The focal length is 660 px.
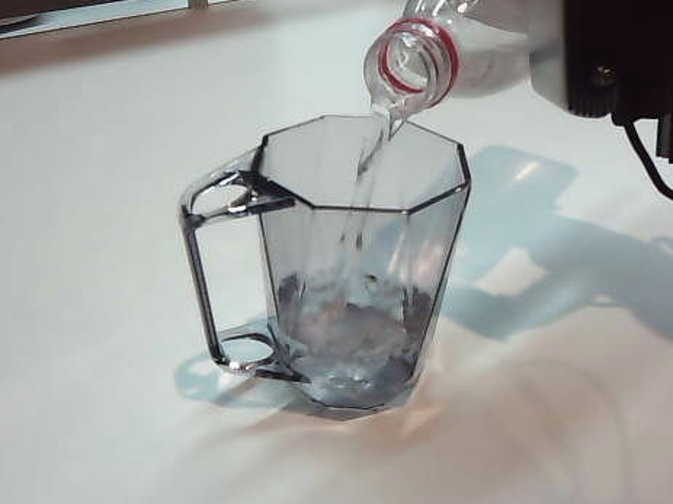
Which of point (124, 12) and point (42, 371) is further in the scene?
point (124, 12)

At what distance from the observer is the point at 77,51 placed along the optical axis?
0.65 meters

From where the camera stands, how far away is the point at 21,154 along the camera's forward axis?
469 mm

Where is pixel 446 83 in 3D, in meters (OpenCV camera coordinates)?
(0.045, -0.068, 0.273)

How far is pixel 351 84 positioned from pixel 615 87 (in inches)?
14.61

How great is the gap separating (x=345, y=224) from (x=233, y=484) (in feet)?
0.36

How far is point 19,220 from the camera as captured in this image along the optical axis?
396 millimetres

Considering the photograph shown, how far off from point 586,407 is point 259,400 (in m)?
0.14

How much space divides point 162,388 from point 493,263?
7.72 inches

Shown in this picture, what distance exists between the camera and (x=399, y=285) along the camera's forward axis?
247 mm

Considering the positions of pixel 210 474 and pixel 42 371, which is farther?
pixel 42 371

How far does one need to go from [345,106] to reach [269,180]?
0.34 metres

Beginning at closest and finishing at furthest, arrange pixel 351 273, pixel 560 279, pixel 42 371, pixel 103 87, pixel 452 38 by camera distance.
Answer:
pixel 351 273, pixel 452 38, pixel 42 371, pixel 560 279, pixel 103 87

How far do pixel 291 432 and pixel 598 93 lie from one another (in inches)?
7.03

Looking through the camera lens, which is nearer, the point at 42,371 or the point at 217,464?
the point at 217,464

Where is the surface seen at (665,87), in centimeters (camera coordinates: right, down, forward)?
(12.5, -6.2, 25.8)

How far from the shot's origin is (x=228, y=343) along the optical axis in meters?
0.31

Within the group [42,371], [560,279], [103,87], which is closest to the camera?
[42,371]

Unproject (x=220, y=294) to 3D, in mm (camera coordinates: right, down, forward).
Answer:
(-61, 22, 344)

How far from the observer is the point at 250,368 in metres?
0.28

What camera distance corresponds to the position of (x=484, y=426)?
0.28 metres

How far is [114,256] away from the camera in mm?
369

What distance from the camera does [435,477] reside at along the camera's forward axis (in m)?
0.25
